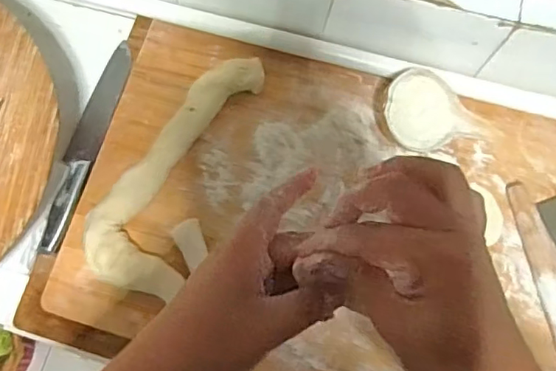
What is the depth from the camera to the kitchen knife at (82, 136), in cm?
70.0
